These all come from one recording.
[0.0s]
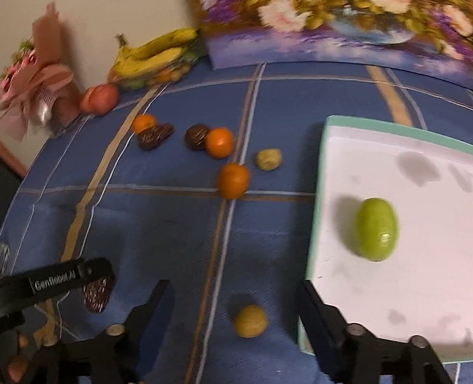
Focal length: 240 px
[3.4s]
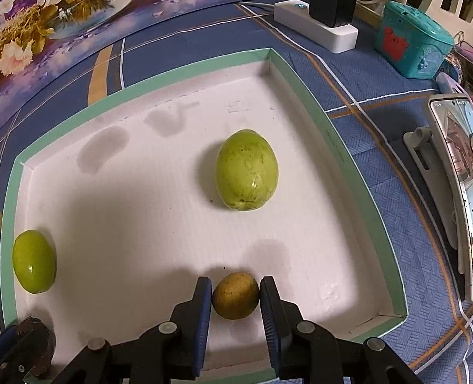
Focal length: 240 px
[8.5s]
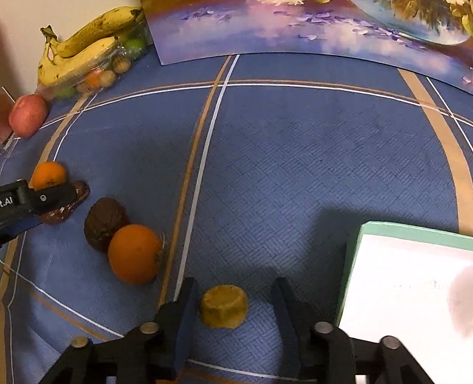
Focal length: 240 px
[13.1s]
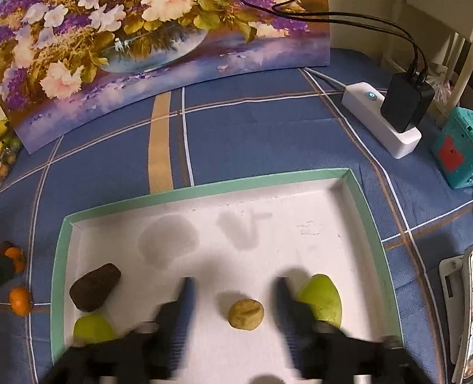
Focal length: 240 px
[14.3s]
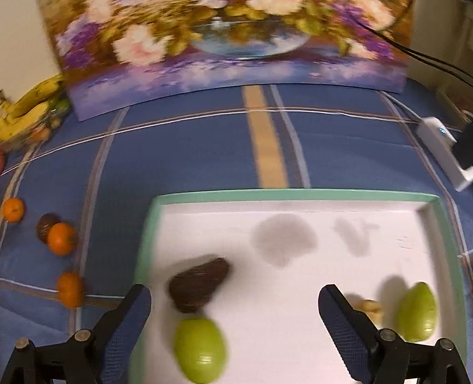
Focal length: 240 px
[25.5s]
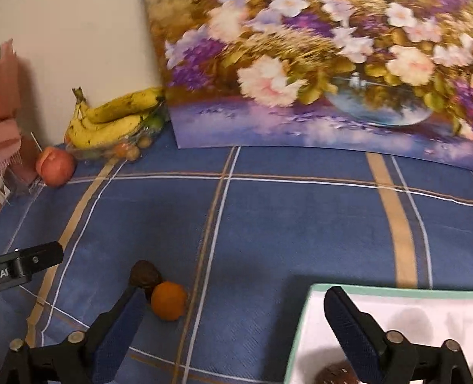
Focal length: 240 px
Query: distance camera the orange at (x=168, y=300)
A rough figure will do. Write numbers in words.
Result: Seven inches
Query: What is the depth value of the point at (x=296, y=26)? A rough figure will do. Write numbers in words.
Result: Nine inches
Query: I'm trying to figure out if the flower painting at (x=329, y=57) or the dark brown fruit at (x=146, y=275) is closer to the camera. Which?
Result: The dark brown fruit
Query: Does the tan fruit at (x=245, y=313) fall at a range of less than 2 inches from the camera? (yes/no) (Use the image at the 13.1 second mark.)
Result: No
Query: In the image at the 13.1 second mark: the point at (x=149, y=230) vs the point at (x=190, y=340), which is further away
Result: The point at (x=149, y=230)
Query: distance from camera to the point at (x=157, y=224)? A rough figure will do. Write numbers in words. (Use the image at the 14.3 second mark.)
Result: Eight inches
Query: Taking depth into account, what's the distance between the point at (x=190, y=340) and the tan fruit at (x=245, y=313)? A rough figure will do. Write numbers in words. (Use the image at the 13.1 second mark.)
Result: Two inches
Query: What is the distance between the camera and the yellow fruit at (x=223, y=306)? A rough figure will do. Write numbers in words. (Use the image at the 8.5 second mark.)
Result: Four inches
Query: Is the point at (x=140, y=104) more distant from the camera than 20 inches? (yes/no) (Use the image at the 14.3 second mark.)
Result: No
